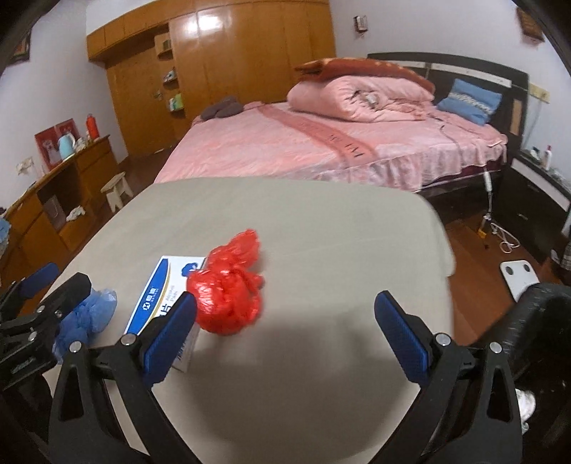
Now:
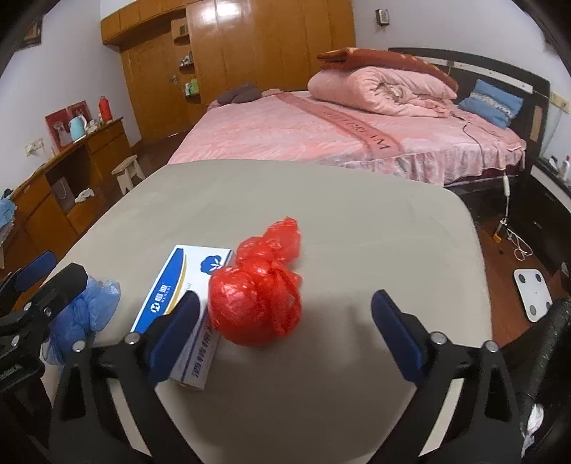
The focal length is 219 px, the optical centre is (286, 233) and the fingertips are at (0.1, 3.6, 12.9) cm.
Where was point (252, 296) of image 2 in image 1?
[218, 291]
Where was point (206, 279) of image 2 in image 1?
[185, 280]
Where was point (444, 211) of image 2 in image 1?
[403, 213]
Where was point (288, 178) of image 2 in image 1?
[258, 193]
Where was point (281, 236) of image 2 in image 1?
[242, 243]
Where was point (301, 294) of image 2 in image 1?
[265, 293]
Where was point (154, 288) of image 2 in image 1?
[145, 292]
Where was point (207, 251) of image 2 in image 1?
[187, 259]
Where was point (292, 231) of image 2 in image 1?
[251, 239]
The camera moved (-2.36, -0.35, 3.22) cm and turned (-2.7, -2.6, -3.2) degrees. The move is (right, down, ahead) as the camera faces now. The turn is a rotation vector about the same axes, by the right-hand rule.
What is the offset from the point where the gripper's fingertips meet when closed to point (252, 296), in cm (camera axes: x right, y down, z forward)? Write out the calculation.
Match in image 1: (218, 291)
Lens distortion: too large to triangulate
Depth ≈ 11.3 cm
Right of the camera ≈ -1.8 cm
Down from the camera ≈ 3.4 cm
From the fingertips = (right, down, depth) - fingertips = (-1.8, 3.4, 11.3) - (0.1, 3.6, 12.9) = (-1.9, -0.2, -1.6) cm
Between the fingers? yes
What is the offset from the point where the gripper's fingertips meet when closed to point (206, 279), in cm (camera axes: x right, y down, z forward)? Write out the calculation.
Match in image 1: (185, 280)
Lens distortion: too large to triangulate
Depth ≈ 14.0 cm
Right of the camera ≈ -5.4 cm
Down from the camera ≈ 3.1 cm
From the fingertips = (right, down, depth) - fingertips = (-5.4, 3.1, 14.0) - (0.1, 3.6, 12.9) = (-5.5, -0.5, 1.1) cm
Between the fingers? no
